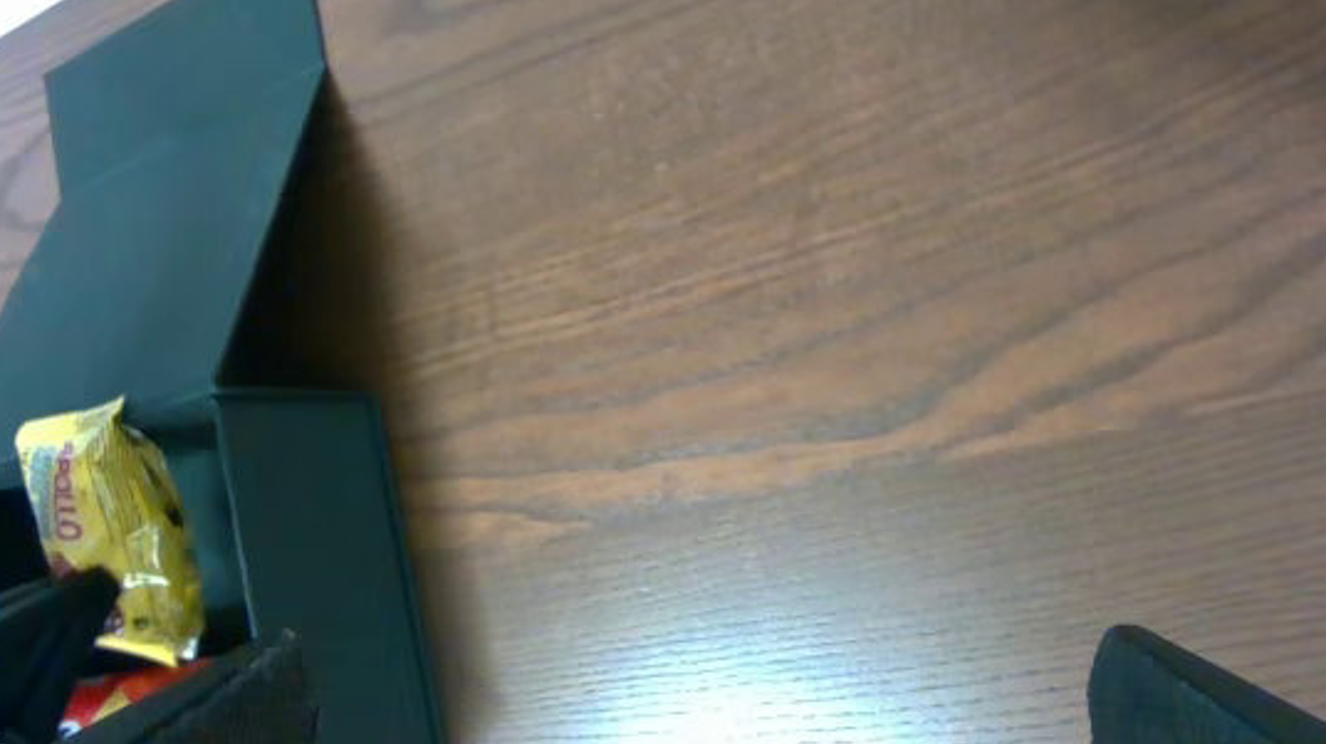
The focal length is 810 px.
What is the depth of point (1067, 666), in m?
0.26
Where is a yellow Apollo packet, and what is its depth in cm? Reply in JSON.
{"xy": [95, 473], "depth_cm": 30.3}
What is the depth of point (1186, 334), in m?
0.25
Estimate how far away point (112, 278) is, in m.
0.37
